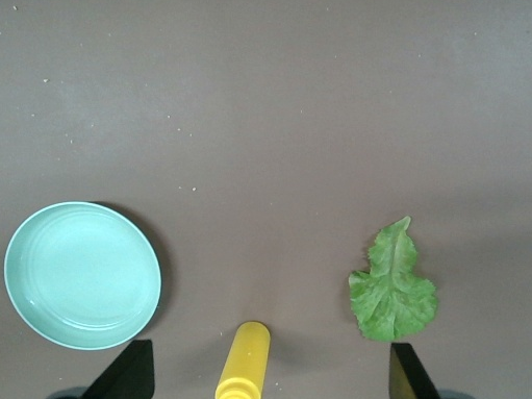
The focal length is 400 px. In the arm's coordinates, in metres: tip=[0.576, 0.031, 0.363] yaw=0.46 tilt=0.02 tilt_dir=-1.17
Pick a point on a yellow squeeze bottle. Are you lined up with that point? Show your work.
Yellow squeeze bottle: pixel (238, 393)
Spot straight below the gripper: (291, 213)
Error right in the picture: about -0.054 m
Error up in the picture: about -0.162 m
Picture right, in the arm's axes = (cos(yaw), sin(yaw)) = (cos(0.46), sin(0.46)) = (0.896, 0.444)
Picture up, in the arm's axes = (-sin(yaw), cos(yaw)) = (-0.444, 0.896)
Move = error right * picture right + error up * picture up = -0.054 * (0.896, 0.444) + (-0.162) * (-0.444, 0.896) = (0.024, -0.169) m
New position = tip + move = (0.576, 0.031) + (0.024, -0.169) = (0.600, -0.138) m
Length of the move = sqrt(0.024^2 + (-0.169)^2) = 0.171 m
Lined up (within 0.02 m)? 0.171 >= 0.02, so no
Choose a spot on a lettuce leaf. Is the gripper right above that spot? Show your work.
Lettuce leaf: pixel (394, 302)
Spot straight below the gripper: (291, 213)
Error right in the picture: about 0.134 m
Error up in the picture: about -0.122 m
Picture right, in the arm's axes = (cos(yaw), sin(yaw)) = (cos(0.46), sin(0.46)) = (0.896, 0.444)
Picture up, in the arm's axes = (-sin(yaw), cos(yaw)) = (-0.444, 0.896)
Move = error right * picture right + error up * picture up = 0.134 * (0.896, 0.444) + (-0.122) * (-0.444, 0.896) = (0.174, -0.050) m
New position = tip + move = (0.576, 0.031) + (0.174, -0.050) = (0.750, -0.019) m
Length of the move = sqrt(0.174^2 + (-0.050)^2) = 0.181 m
Lined up (within 0.02 m)? 0.181 >= 0.02, so no
